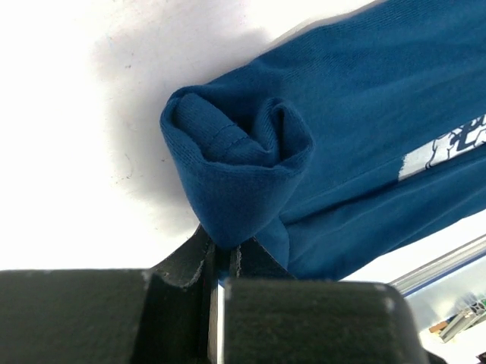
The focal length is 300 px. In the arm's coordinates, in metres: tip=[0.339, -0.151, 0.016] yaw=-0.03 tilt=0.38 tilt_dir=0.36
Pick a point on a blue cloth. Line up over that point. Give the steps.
Blue cloth: pixel (326, 200)
Spot straight below the gripper: (226, 210)
Offset right in the picture ~ 0.061 m
Offset up in the picture ~ -0.012 m (measured in the arm's xy plane; from this camera angle, the point appears above the landing spot)
Picture right, in the arm's axes = (cos(yaw), sin(yaw)) = (cos(-0.03), sin(-0.03)) = (1.000, -0.030)
Picture up, in the arm's axes = (-sin(yaw), cos(yaw)) = (0.030, 1.000)
Move = offset right * picture right + offset up * picture up = 0.061 * (1.000, -0.030) + (-0.012) * (0.030, 1.000) = (0.061, -0.014) m
Goal = tip + move = (0.339, -0.151) + (0.061, -0.014) = (0.400, -0.165) m
Distance to move = sqrt(0.061**2 + (-0.014)**2) = 0.063 m
Lined up already (within 0.02 m)? 0.063 >= 0.02, so no
